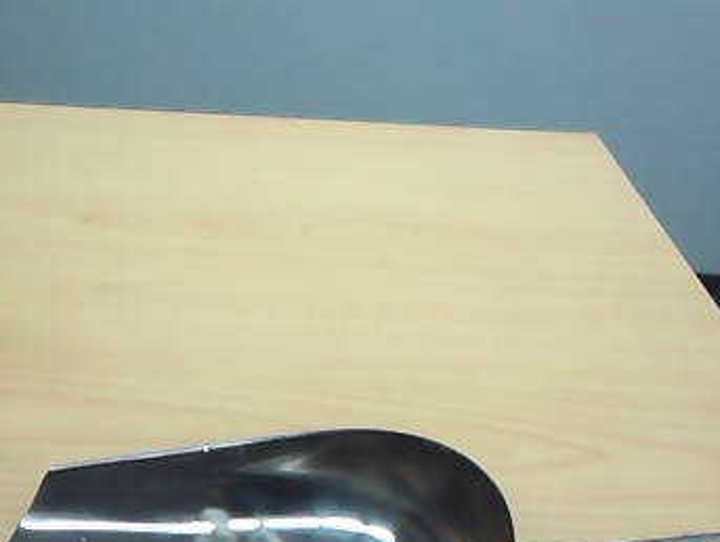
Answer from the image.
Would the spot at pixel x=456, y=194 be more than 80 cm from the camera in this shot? no
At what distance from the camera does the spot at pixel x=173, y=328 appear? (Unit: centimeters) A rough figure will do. 37 cm
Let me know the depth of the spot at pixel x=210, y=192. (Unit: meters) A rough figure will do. 0.46 m
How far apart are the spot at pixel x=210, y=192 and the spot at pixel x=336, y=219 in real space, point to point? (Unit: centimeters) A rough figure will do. 6 cm
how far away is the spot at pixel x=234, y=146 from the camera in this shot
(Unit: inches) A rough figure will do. 20 in
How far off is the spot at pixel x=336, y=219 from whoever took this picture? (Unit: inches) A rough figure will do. 17 in
